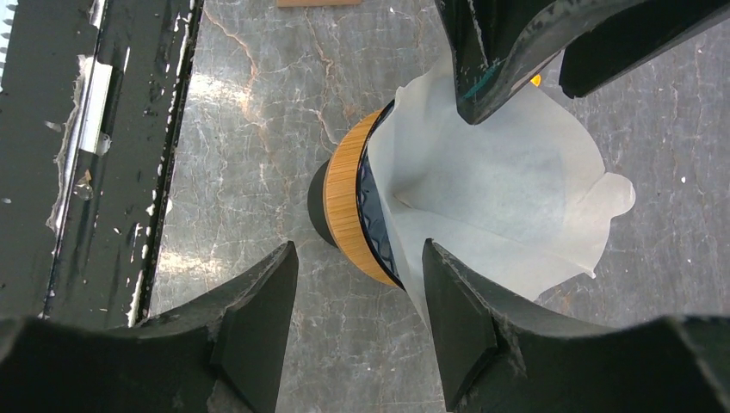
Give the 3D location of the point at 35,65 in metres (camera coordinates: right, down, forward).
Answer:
(-0.243, -0.105, 0.274)

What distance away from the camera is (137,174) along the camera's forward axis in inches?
11.61

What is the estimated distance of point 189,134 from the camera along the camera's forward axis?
12.00 inches

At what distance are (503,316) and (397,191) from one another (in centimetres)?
12.5

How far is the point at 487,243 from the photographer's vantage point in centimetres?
17.3

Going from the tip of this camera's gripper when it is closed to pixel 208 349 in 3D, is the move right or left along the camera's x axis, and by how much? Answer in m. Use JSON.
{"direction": "left", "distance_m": 0.025}

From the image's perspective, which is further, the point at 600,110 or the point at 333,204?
the point at 600,110

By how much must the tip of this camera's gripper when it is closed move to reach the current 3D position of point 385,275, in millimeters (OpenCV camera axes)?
(13, 17, 37)

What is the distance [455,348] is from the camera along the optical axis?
9.8 cm

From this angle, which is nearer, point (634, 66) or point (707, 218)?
point (634, 66)

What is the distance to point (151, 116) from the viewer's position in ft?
0.97

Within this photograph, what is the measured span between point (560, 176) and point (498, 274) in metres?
0.05

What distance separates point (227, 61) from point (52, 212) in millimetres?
178

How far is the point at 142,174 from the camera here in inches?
11.65

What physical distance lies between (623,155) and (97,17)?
0.53 meters

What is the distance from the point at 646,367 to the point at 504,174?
0.14 m

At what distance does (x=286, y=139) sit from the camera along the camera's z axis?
1.064 feet

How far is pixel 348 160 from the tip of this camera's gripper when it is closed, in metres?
0.05

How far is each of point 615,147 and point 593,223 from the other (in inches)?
13.07

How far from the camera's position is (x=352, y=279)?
0.34 m

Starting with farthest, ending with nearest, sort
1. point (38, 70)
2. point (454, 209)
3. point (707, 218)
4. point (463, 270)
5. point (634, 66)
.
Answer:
point (707, 218) → point (38, 70) → point (454, 209) → point (634, 66) → point (463, 270)

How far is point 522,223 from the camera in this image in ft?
0.55

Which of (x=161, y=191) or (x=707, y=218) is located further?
(x=707, y=218)

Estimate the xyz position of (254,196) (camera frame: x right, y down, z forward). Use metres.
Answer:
(-0.093, -0.010, 0.318)

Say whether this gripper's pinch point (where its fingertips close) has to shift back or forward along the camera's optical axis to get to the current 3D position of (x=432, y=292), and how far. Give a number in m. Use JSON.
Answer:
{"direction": "back", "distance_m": 0.021}

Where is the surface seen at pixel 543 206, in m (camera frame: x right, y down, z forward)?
(0.079, -0.001, 0.163)

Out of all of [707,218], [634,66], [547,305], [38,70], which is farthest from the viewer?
[707,218]
